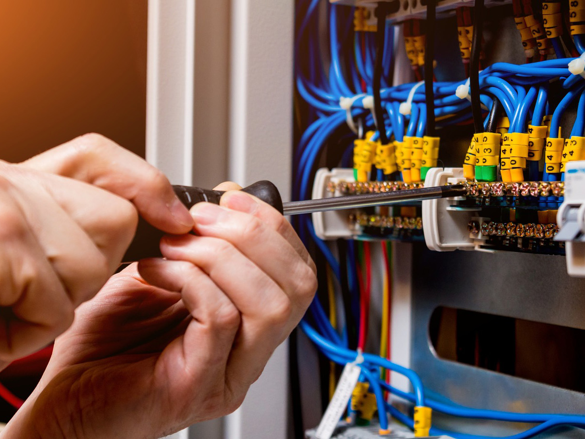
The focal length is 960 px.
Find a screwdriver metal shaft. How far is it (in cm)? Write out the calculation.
Location: (372, 199)
Endpoints: (285, 208), (465, 189)
Apparent size = sqrt((465 - 285)^2 + (208 - 189)^2) = 181 px
Real size: about 9.5 cm
Depth = focal length * real size / apparent size = 960 * 9.5 / 181 = 50.4 cm
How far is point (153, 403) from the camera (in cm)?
47.0
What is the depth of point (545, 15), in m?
0.521
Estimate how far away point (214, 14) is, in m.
0.621
